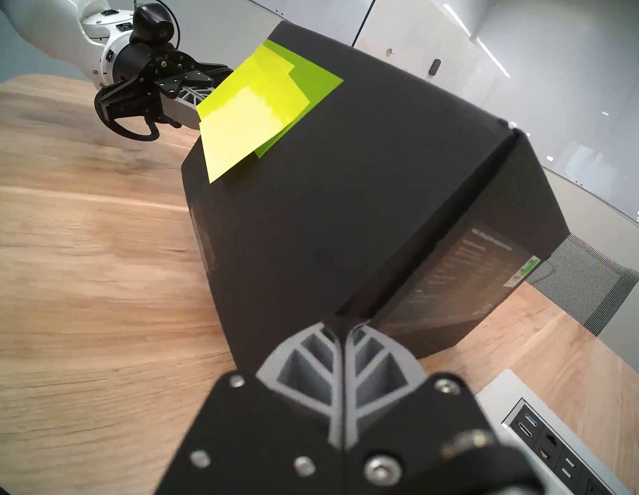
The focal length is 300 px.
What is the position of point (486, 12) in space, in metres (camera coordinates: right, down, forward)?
(1.529, -2.195, 2.300)

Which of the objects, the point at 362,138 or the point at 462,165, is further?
the point at 362,138

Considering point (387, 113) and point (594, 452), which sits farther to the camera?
point (594, 452)

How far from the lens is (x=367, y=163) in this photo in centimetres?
12.1

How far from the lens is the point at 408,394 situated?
69mm

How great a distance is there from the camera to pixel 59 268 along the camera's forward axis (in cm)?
17.1

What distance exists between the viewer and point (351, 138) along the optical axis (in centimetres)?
12.9

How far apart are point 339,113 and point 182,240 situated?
0.18 meters

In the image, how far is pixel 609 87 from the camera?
1609 millimetres

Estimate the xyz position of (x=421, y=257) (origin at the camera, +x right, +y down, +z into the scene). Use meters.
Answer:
(0.039, 0.004, 0.113)

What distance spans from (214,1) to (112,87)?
1719 millimetres

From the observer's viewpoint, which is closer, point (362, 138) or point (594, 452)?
point (362, 138)

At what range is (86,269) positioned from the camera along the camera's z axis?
18.2cm

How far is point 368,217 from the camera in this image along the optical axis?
11.5cm

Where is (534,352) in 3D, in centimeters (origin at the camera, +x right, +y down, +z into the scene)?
(28.7, 14.3, 35.9)

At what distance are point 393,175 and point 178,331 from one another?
15.1cm

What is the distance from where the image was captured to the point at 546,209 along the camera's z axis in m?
0.14

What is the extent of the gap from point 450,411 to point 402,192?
0.07m

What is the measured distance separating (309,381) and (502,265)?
0.467 ft

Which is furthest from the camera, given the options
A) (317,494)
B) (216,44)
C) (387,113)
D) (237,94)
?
(216,44)

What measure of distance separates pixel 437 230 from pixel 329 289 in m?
0.05

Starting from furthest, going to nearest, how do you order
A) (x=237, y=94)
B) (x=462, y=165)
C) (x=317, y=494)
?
(x=237, y=94)
(x=462, y=165)
(x=317, y=494)

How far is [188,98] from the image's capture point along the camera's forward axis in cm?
27.4
